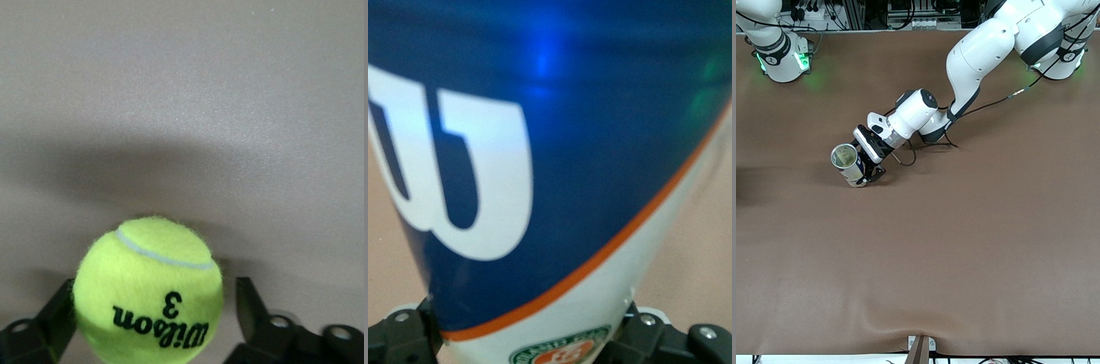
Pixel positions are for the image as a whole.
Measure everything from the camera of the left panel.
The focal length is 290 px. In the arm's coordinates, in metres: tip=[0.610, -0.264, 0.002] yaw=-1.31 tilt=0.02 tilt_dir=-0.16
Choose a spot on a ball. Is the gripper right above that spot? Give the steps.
Ball: at (149, 280)
Spot straight below the gripper: (158, 289)
Gap right in the picture ≈ -0.001 m
Gap up in the picture ≈ 0.028 m
Picture right, in the arm's axes = (cos(yaw), sin(yaw)) = (cos(-1.31), sin(-1.31)) = (0.258, -0.966)
Picture up, in the arm's axes = (-sin(yaw), cos(yaw)) = (0.966, 0.258)
Move = gap right · picture right + gap up · picture up = -0.001 · (0.258, -0.966) + 0.028 · (0.966, 0.258) = (0.027, 0.008) m
Goal = tip + move = (0.610, -0.264) + (0.027, 0.008) = (0.637, -0.256) m
Distance to move = √(0.027² + 0.008²) = 0.028 m
Lined up (within 0.02 m)? 0.028 ≥ 0.02, so no
